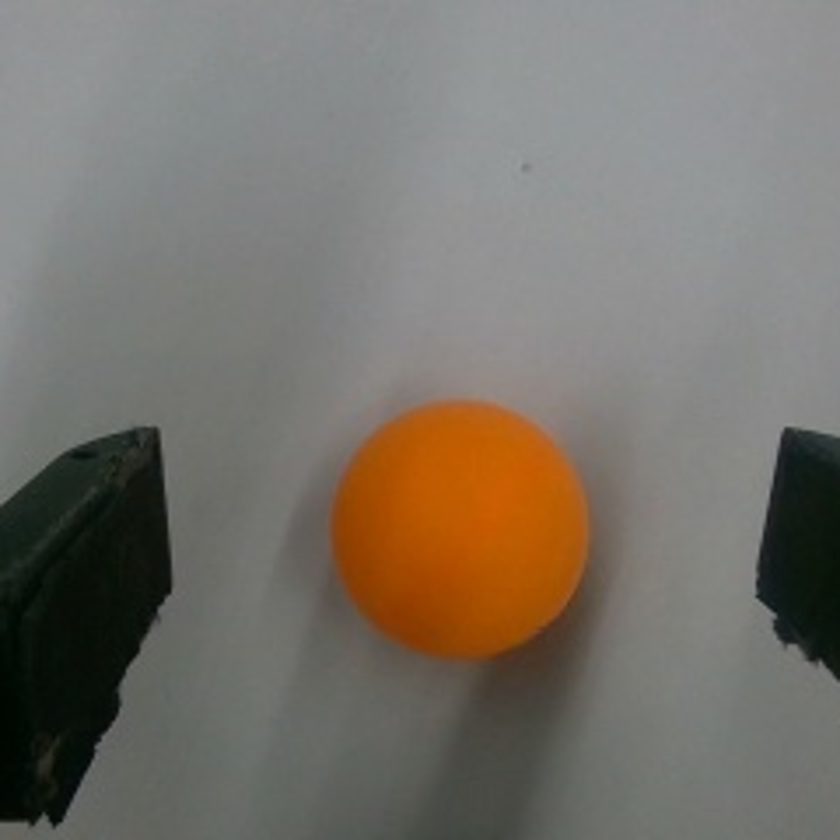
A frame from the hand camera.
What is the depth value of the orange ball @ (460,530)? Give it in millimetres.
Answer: Somewhere near 114 millimetres.
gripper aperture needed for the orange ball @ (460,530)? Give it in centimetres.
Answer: 4.2 centimetres, roughly.
